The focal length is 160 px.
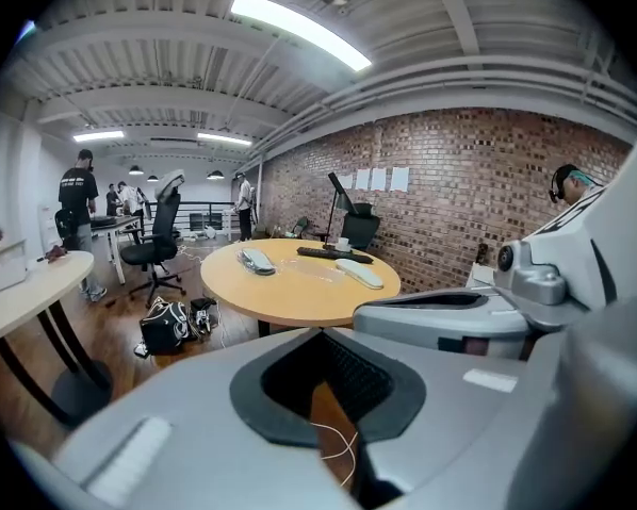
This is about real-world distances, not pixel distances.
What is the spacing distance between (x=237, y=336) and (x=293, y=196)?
3126 mm

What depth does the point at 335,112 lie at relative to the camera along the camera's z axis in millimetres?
1981

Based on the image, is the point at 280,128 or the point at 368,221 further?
the point at 280,128

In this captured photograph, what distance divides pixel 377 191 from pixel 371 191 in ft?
0.337

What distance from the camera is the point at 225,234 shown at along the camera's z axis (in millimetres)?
4466

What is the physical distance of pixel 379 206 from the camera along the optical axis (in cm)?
200.6

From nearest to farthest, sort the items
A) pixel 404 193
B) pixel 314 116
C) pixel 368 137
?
1. pixel 404 193
2. pixel 368 137
3. pixel 314 116

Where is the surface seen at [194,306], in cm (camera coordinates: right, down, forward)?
(-112.2, 46.8, 120.9)

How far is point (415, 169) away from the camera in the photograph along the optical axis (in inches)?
61.78

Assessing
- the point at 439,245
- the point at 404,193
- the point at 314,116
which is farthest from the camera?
the point at 314,116

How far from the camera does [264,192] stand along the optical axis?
15.523 ft

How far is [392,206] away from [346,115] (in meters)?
1.810

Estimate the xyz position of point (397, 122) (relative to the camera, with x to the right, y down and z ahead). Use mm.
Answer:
(1030, -1712, 1592)

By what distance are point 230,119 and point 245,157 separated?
2126mm

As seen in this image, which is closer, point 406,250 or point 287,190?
point 406,250

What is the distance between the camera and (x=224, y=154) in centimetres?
444.0

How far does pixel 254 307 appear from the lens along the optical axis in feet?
1.387

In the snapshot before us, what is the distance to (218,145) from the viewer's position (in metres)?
3.914

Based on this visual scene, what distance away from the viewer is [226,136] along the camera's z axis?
270.2cm

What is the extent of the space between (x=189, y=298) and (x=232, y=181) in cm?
500.3

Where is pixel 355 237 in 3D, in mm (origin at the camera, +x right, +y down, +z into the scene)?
(439, -204, 1881)

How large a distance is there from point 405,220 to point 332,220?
1224 millimetres
